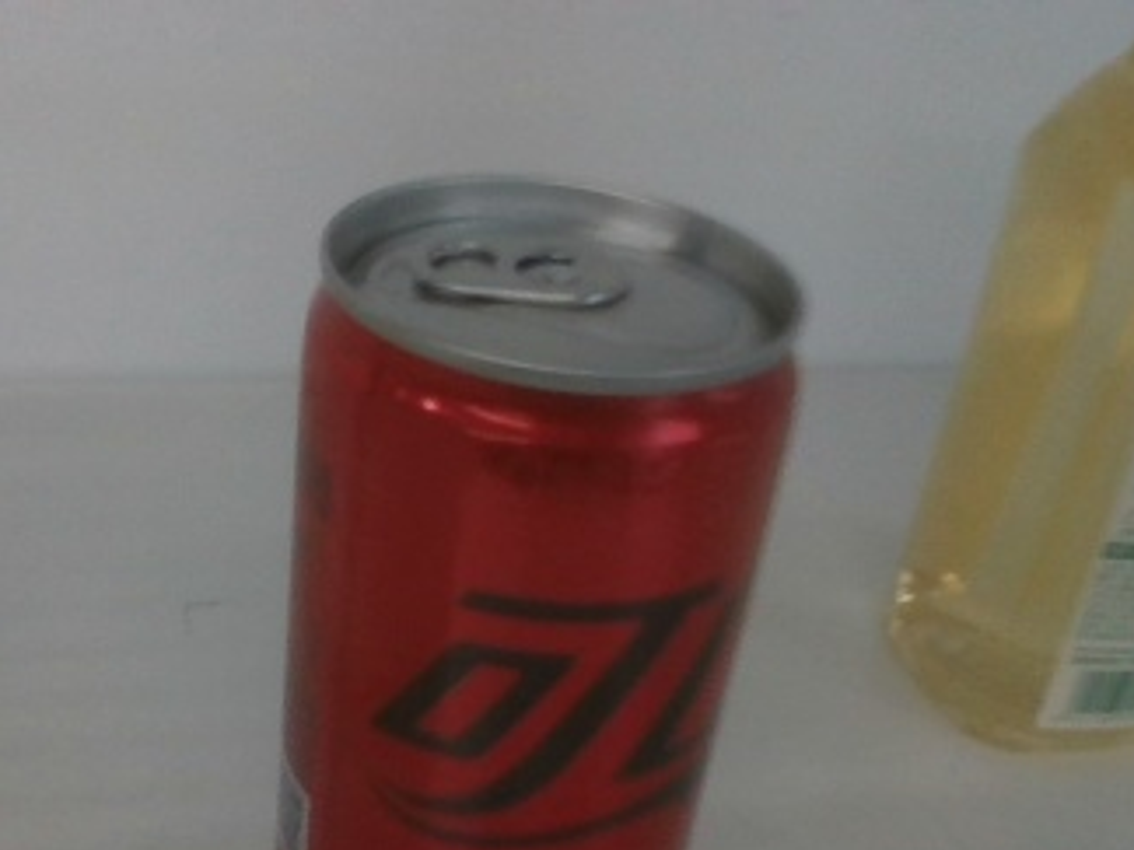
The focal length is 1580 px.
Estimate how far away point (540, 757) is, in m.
0.18
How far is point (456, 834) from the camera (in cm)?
18.7
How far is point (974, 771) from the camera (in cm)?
35.2
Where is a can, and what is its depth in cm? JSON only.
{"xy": [516, 701], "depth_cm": 17.5}
